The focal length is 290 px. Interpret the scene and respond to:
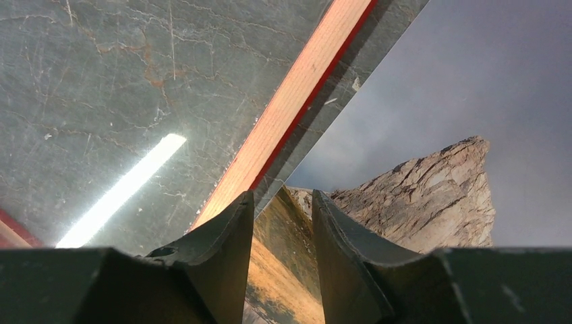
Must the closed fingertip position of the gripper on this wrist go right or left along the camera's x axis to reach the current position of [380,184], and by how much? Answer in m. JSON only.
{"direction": "right", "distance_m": 0.055}

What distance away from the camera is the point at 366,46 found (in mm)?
166

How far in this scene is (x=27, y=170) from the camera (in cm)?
21.8

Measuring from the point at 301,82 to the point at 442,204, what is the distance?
10.2cm

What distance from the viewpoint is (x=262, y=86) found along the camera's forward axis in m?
0.179

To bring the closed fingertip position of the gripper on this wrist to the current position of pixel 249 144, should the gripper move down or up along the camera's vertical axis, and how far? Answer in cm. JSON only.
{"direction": "up", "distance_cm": 2.8}

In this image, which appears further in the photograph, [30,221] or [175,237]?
[30,221]

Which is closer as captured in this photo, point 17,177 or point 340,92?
point 340,92

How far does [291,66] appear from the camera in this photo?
17.5 centimetres

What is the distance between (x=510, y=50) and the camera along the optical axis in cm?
15.0

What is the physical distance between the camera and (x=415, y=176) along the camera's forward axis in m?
0.160

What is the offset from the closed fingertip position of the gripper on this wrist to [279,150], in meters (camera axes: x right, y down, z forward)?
(-0.002, -0.025, 0.025)

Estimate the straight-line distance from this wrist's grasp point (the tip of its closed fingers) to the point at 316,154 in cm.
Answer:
3.7

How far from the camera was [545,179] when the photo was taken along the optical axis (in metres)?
0.148

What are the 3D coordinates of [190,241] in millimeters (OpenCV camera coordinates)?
(-27, 22, 82)

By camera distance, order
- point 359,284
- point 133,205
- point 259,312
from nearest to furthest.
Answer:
1. point 359,284
2. point 259,312
3. point 133,205

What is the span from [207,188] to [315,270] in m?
0.085

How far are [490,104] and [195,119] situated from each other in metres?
0.171

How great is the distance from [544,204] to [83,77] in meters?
0.293

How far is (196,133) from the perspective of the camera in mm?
190

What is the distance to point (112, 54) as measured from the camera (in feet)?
0.651

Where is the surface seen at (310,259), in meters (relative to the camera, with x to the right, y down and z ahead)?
(0.015, 0.056, 0.170)

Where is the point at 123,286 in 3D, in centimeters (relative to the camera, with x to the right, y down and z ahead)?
(-2.0, 1.5, 3.6)

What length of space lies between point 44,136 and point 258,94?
0.166 m

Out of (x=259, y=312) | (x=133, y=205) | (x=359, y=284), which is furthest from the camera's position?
(x=133, y=205)

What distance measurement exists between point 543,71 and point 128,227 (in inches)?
10.45

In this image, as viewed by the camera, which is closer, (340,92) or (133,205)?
(340,92)
